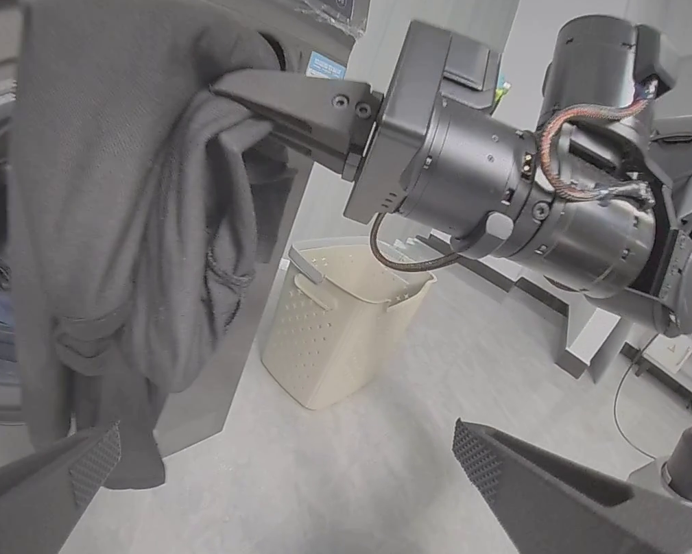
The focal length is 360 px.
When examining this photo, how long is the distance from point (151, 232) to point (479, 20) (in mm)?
2225

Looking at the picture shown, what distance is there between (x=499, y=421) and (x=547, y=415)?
0.311m

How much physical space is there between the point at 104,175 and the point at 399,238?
7.395 feet

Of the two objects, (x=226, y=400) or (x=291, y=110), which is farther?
(x=226, y=400)

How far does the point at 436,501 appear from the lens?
76.4 cm

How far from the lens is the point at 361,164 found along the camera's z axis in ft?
0.457

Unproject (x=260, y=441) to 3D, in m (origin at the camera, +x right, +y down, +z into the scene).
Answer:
(-0.174, 0.362, 0.726)

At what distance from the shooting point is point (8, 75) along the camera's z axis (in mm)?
160

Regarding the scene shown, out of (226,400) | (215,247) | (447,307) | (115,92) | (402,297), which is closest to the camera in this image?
(115,92)

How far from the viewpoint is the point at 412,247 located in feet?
8.076

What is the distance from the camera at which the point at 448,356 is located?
1.385 metres

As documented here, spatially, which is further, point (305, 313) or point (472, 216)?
point (305, 313)

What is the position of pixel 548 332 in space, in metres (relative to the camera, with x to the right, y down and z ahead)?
(1.249, 0.348, 2.096)

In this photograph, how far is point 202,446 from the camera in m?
0.651

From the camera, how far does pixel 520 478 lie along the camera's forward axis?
0.077m

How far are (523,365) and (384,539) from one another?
1.184 metres

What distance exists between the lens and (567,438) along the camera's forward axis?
1.198 meters

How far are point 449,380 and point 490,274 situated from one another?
1.494 meters

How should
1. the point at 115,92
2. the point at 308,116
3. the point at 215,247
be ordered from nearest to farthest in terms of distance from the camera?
the point at 115,92, the point at 308,116, the point at 215,247

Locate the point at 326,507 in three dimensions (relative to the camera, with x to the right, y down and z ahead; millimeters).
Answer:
(-24, 463, 655)

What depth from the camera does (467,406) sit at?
1138mm

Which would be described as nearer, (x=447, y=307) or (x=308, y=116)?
(x=308, y=116)

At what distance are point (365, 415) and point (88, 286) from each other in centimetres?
89.3
